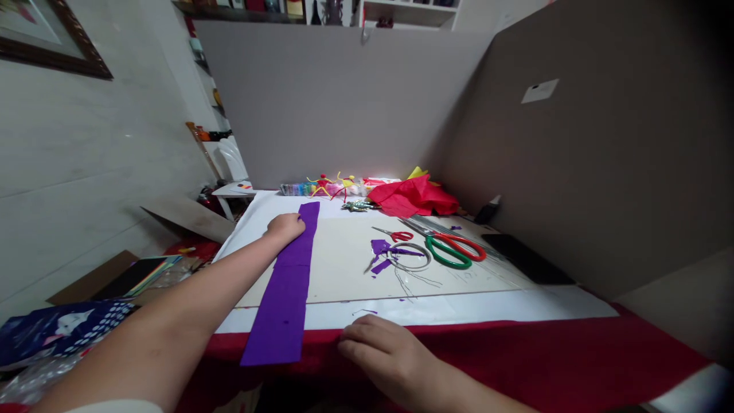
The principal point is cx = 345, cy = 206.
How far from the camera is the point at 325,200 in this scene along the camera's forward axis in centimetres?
66.5

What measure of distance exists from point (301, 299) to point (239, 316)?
92mm

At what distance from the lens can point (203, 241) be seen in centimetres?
144.2

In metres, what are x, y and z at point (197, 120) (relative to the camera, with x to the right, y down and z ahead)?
(-1.371, -1.057, 1.650)

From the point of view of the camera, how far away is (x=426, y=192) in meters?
0.594

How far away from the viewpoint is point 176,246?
130.2 cm

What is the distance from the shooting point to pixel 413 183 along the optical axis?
0.603 m

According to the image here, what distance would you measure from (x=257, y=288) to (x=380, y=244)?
26.2cm

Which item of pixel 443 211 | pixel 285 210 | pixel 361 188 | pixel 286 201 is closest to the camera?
pixel 443 211

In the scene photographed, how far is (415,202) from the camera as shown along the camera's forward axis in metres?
0.593

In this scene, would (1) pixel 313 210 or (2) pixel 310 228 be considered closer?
(2) pixel 310 228

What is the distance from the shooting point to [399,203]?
23.12 inches

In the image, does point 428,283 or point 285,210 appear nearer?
point 428,283

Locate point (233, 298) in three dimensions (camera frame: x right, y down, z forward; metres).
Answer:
(-0.163, 0.178, 0.259)

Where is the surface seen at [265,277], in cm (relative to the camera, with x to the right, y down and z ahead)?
(-14.5, 17.1, 32.2)

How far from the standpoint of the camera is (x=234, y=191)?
1.489m

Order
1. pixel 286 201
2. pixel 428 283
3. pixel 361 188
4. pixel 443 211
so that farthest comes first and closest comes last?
1. pixel 361 188
2. pixel 286 201
3. pixel 443 211
4. pixel 428 283

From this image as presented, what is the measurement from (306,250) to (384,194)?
0.362 metres

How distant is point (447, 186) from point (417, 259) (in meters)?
0.485

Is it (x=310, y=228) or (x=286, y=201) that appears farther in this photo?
(x=286, y=201)

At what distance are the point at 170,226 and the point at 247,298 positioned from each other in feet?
4.907

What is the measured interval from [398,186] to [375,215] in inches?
6.76

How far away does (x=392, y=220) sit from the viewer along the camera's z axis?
507 millimetres
